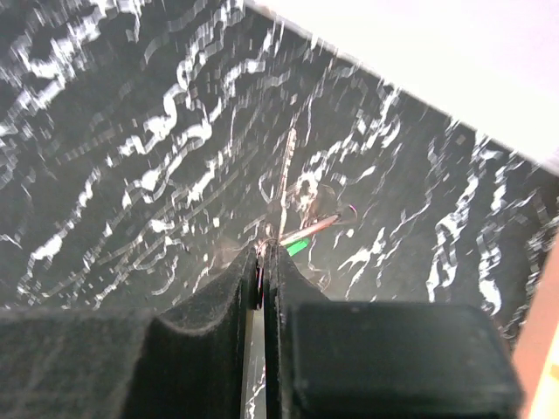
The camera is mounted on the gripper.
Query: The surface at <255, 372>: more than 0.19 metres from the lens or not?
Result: yes
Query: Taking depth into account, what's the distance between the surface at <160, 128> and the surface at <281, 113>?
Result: approximately 0.132 metres
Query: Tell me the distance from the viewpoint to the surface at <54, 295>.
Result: approximately 0.307 metres
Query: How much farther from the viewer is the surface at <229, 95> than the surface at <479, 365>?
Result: approximately 0.351 metres
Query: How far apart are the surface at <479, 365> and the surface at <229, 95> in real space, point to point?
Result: approximately 0.387 metres
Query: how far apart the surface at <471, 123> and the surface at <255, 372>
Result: approximately 0.369 metres
